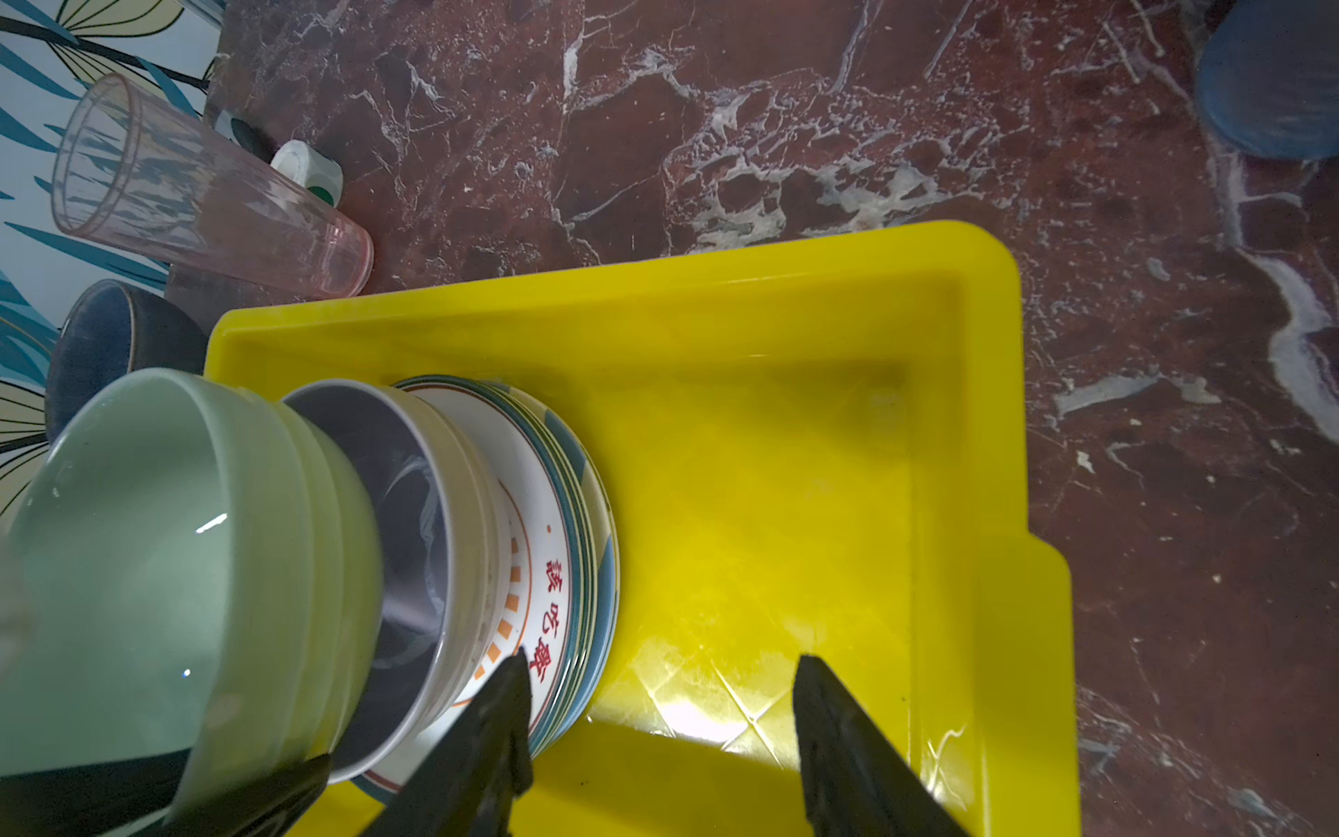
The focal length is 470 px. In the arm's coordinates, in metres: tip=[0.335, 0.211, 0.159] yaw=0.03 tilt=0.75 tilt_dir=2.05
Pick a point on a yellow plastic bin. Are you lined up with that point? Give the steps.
Yellow plastic bin: pixel (788, 390)
Spot straight below the gripper: (763, 579)
Error right in the image ≈ 0.017 m
Error up in the image ≈ 0.084 m
Image right, in the arm's axes = (cos(yaw), sin(yaw)) = (cos(0.03), sin(0.03)) = (1.000, 0.030)
Image up, in the arm's axes = (-sin(yaw), cos(yaw)) = (-0.030, 1.000)
Move = error right × image right + error up × image up = 0.017 × (1.000, 0.030) + 0.084 × (-0.030, 1.000) = (0.014, 0.085) m
New position = tip + move = (0.335, 0.211) + (0.014, 0.085) = (0.349, 0.296) m
Distance to move = √(0.014² + 0.085²) = 0.086 m
Lined up (within 0.02 m)? 0.086 ≥ 0.02, so no
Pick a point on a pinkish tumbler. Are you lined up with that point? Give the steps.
Pinkish tumbler: pixel (155, 190)
Spot straight below the gripper: (763, 579)
Error right in the image ≈ -0.288 m
Error up in the image ≈ 0.186 m
Image right, in the arm's axes = (cos(yaw), sin(yaw)) = (cos(0.03), sin(0.03)) = (1.000, 0.030)
Image up, in the arm's axes = (-sin(yaw), cos(yaw)) = (-0.030, 1.000)
Move = error right × image right + error up × image up = -0.288 × (1.000, 0.030) + 0.186 × (-0.030, 1.000) = (-0.294, 0.177) m
New position = tip + move = (0.335, 0.211) + (-0.294, 0.177) = (0.041, 0.388) m
Distance to move = √((-0.294)² + 0.177²) = 0.343 m
Lined up (within 0.02 m)? 0.343 ≥ 0.02, so no
